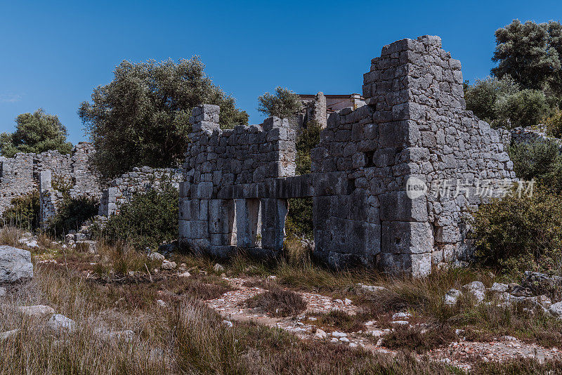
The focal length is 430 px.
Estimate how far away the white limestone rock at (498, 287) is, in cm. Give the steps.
Edges: (491, 286), (508, 289)
Physical size ≈ 25.9 cm
Apparent size = √((508 - 491)² + (289 - 286)²) = 17 px
Distance = focal length · physical size / apparent size = 430 · 25.9 / 17 = 655.1 cm
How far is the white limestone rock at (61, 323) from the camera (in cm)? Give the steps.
Edges: (47, 322), (75, 324)
Physical size ≈ 30.2 cm
Apparent size = √((75 - 47)² + (324 - 322)²) = 28 px
Distance = focal length · physical size / apparent size = 430 · 30.2 / 28 = 463.8 cm
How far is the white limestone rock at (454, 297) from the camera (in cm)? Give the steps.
Edges: (457, 289), (446, 304)
Physical size ≈ 26.6 cm
Apparent size = √((457 - 446)² + (304 - 289)²) = 19 px
Distance = focal length · physical size / apparent size = 430 · 26.6 / 19 = 602.0 cm
